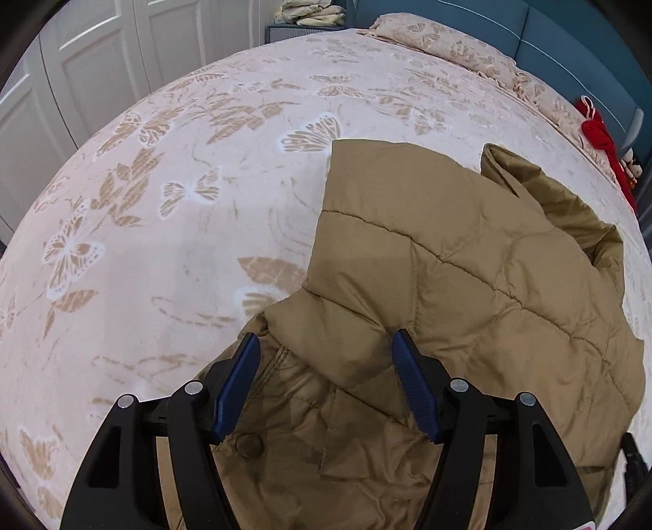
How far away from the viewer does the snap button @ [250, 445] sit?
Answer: 0.099 meters
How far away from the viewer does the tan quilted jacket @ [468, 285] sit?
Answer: 0.112 meters
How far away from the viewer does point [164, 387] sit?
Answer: 0.122 meters
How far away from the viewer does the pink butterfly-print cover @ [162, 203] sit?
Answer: 0.185 meters
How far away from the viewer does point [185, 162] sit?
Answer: 0.211 meters
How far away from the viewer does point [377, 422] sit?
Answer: 0.102 meters
